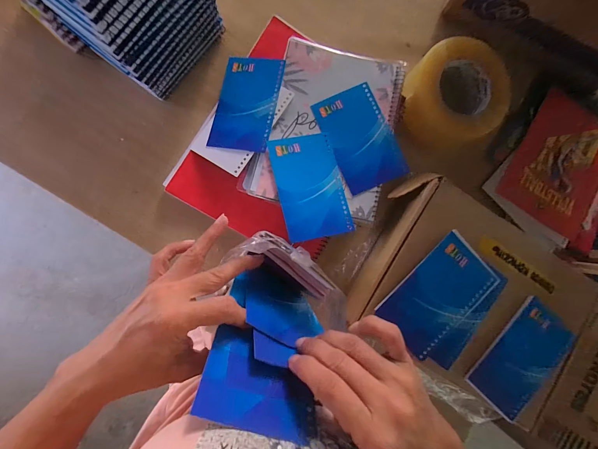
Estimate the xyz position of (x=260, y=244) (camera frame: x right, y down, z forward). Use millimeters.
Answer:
(-33, 17, 242)

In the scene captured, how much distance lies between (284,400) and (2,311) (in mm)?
1371

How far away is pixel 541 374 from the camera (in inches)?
13.43

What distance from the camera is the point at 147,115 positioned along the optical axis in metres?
0.374

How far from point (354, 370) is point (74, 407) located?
192 millimetres

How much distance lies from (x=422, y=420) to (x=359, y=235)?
236mm

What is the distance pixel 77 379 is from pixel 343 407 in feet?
0.593

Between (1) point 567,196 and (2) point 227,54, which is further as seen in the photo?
(1) point 567,196

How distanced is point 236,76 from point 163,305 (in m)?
0.308

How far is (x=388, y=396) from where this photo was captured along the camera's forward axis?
0.601ft

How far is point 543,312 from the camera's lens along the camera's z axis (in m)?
0.341

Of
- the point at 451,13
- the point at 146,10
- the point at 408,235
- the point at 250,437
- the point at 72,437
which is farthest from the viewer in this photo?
the point at 451,13

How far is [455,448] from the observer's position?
0.715ft

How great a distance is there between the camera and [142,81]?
1.019ft

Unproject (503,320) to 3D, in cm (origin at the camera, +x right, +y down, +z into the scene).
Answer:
(24.8, 11.7, 34.4)

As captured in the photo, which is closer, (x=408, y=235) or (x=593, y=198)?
(x=408, y=235)

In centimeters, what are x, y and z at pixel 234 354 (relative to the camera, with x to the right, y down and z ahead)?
(-4.8, 9.6, 20.9)

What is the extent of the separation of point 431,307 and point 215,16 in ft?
1.417

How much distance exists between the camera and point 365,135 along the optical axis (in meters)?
0.361

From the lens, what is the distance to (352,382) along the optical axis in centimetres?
19.1

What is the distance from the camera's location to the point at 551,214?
0.427m

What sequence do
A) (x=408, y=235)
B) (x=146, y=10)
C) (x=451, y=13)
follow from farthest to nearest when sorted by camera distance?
1. (x=451, y=13)
2. (x=408, y=235)
3. (x=146, y=10)

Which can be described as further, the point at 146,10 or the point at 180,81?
the point at 180,81
